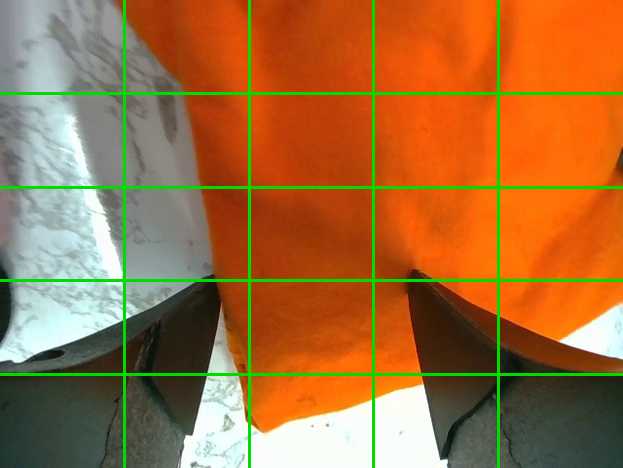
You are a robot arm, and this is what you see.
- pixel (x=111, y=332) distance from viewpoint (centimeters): 8.9
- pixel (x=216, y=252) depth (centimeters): 12.7
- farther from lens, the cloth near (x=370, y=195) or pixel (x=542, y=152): pixel (x=542, y=152)
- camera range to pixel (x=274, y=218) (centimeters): 12.6
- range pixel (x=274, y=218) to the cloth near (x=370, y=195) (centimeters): 3.4
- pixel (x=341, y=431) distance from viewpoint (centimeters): 21.7
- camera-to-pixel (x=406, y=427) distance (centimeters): 23.7
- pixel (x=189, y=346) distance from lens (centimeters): 11.2
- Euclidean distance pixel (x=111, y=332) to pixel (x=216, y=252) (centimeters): 4.4
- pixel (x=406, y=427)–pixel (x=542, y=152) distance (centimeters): 17.8
